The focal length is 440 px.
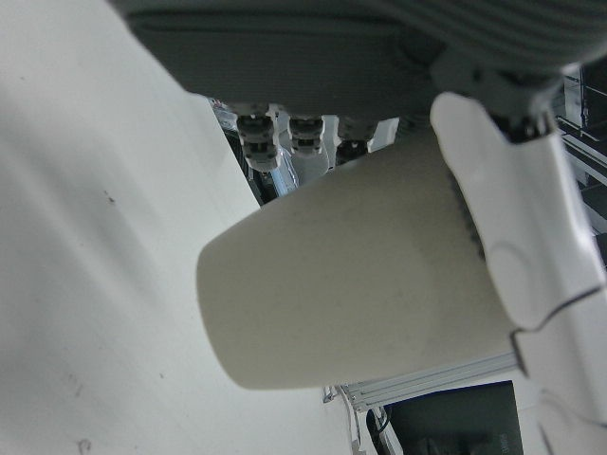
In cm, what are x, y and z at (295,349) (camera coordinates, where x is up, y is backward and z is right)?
(-3.3, -11.7, -0.3)

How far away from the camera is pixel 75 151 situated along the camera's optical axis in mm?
253

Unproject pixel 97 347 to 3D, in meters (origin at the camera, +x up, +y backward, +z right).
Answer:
(-0.060, -0.217, -0.103)

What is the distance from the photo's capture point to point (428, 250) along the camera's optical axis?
104mm

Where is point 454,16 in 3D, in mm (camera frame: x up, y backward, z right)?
(29, -61, 21)

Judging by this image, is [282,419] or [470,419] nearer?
[282,419]

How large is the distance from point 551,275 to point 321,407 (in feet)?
1.872

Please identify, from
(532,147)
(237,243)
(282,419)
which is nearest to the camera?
(532,147)

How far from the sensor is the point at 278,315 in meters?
0.116

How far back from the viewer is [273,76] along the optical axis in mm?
84

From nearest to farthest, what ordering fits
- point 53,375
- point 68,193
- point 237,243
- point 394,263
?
point 394,263
point 237,243
point 53,375
point 68,193

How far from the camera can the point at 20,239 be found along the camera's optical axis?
19.2 centimetres

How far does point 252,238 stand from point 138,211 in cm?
20.1

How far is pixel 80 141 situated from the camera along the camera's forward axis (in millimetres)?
260

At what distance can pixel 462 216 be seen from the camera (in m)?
0.101

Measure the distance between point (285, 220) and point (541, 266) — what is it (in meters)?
0.065

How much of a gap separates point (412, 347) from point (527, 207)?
0.051m

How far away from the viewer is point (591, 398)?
74mm

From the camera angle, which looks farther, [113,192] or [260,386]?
[113,192]

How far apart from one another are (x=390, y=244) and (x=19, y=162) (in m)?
0.189

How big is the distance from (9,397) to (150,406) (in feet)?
0.298

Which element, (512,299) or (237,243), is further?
(237,243)

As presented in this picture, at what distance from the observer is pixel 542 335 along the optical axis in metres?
0.077
